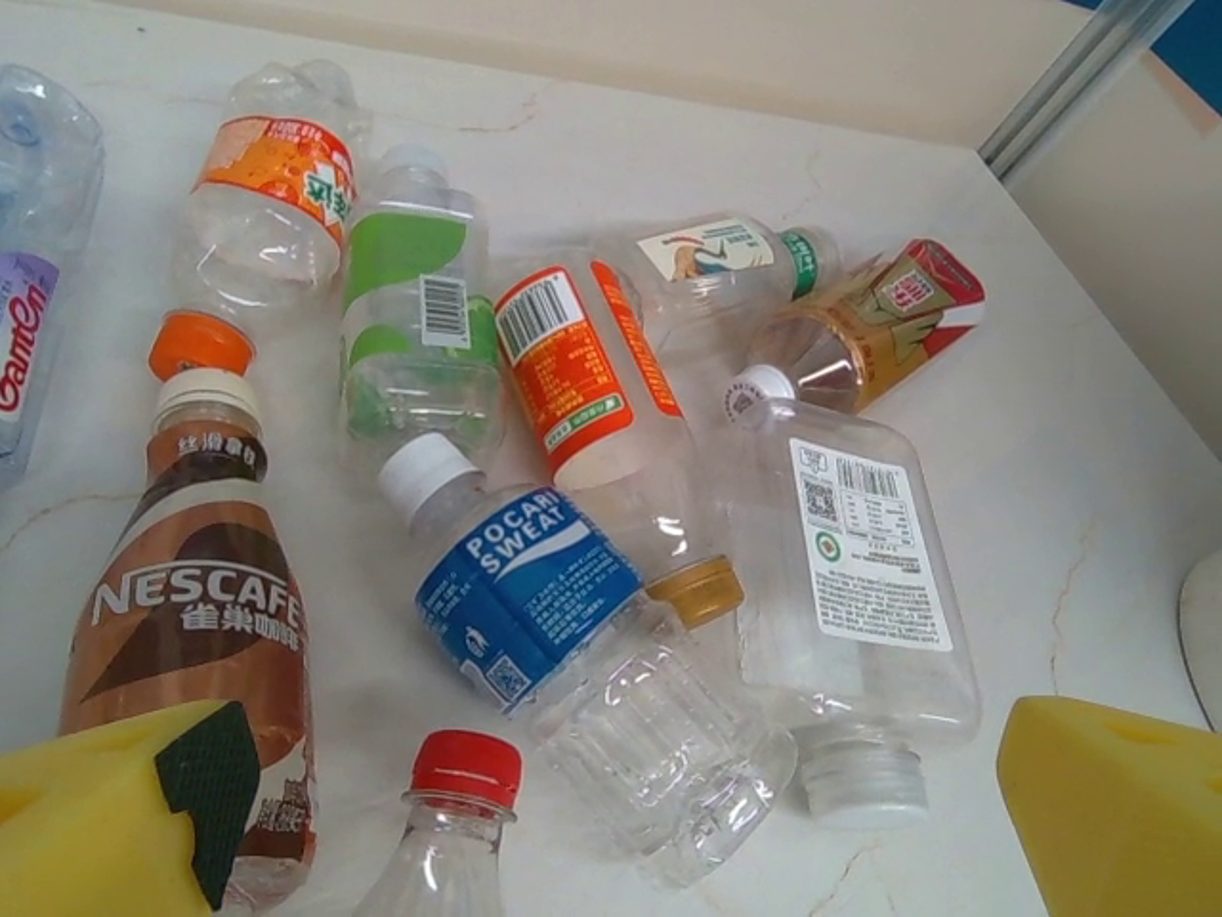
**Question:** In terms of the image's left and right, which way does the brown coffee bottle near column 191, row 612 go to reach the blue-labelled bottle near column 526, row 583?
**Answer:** Right

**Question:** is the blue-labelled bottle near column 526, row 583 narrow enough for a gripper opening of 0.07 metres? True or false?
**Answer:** True

